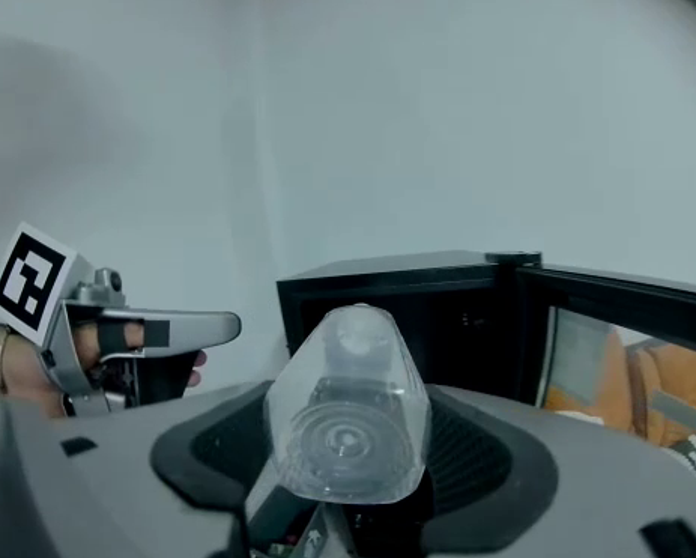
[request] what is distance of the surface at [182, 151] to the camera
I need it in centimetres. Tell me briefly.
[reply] Close to 51.7 centimetres.
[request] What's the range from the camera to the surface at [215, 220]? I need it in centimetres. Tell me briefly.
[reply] 64.9 centimetres or so.
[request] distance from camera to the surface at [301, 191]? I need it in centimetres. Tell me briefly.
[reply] Depth: 66.4 centimetres.
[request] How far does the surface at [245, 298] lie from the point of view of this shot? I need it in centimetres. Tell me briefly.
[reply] The depth is 70.2 centimetres.
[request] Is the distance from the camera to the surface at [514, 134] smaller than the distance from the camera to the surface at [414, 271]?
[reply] No.
